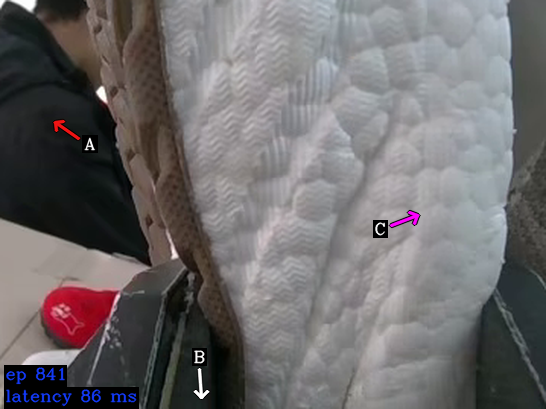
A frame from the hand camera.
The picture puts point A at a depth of 32.6 inches.
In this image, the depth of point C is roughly 2.7 inches.
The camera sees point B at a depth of 2.4 inches.
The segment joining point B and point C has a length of 1.2 inches.
